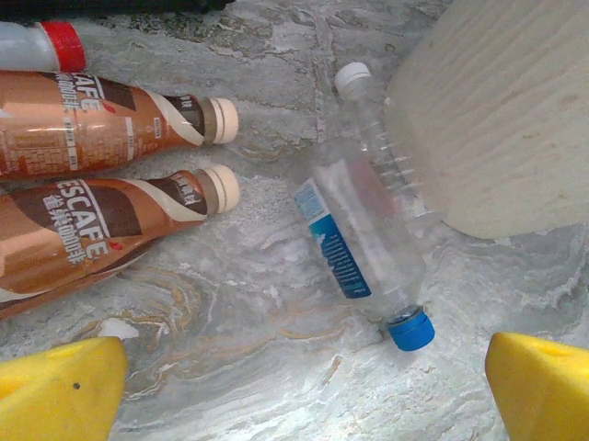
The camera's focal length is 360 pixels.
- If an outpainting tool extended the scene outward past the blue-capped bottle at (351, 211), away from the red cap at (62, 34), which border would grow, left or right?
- Right
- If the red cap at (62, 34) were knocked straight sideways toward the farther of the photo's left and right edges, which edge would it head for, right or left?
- Right
